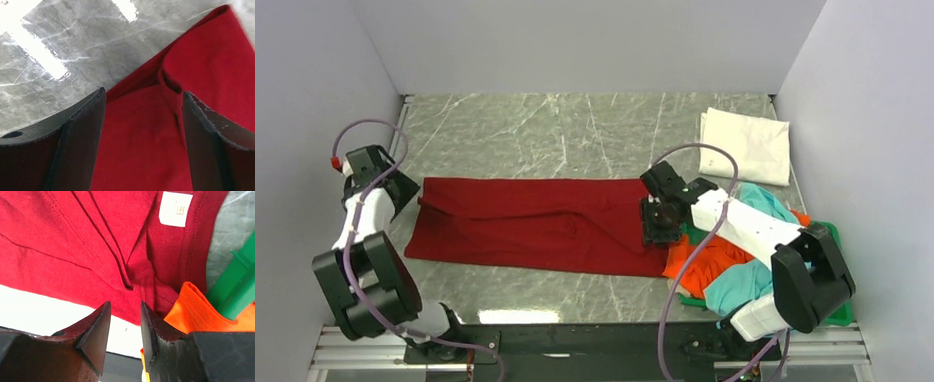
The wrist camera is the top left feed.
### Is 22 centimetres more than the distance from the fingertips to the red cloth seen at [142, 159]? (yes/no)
Yes

